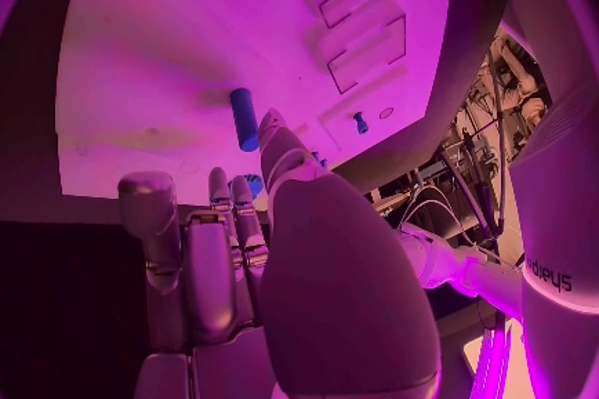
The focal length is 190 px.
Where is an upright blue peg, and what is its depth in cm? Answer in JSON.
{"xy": [244, 120], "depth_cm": 11.8}
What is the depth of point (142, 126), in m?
0.118
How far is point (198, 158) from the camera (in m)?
0.185
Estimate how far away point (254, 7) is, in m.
0.082
